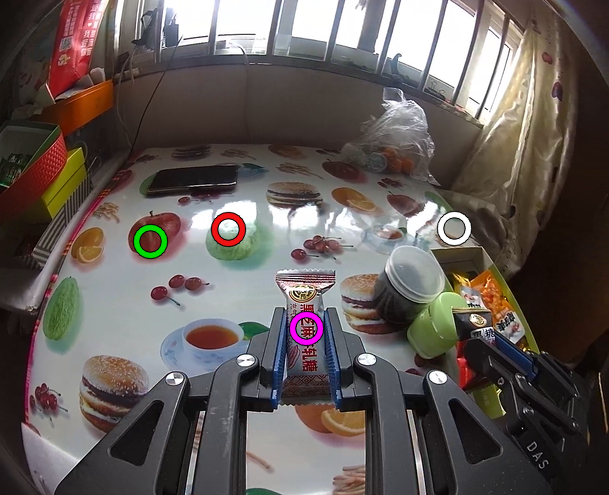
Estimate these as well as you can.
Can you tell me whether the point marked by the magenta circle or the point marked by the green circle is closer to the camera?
The point marked by the magenta circle

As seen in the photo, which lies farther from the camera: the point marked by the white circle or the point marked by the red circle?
The point marked by the white circle

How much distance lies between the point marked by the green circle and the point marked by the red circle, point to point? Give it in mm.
111 mm

